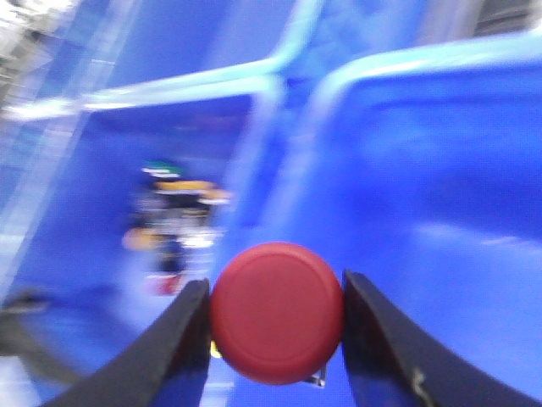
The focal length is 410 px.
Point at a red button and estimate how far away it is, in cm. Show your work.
Location: (278, 312)
Edges: (274, 385), (279, 243)
Size in pixels = sqrt((279 - 274)^2 + (385 - 243)^2) = 142 px
Real size ≈ 4.0 cm
Distance from the camera = focal length * real size / size in pixels = 410 * 4.0 / 142 = 11.5 cm
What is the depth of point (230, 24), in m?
0.642
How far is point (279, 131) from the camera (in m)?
0.293
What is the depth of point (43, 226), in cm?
54.0
